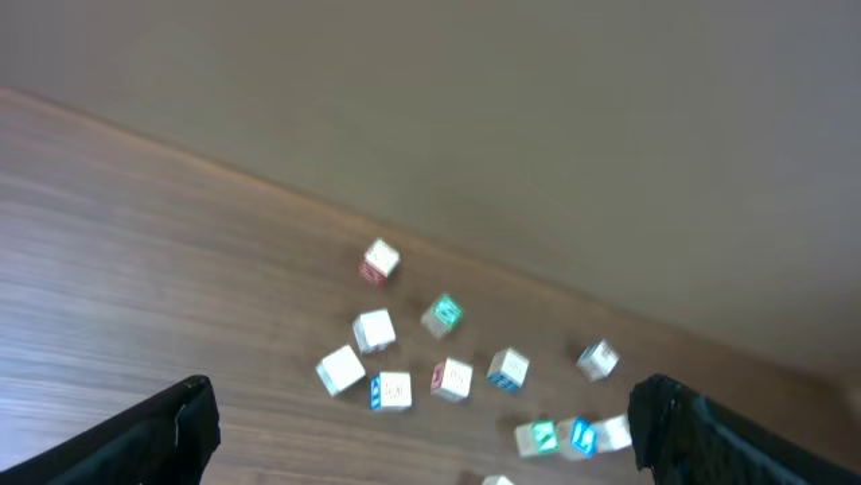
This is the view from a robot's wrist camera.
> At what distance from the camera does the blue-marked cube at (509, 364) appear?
47.3 cm or so.
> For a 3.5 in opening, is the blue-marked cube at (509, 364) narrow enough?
yes
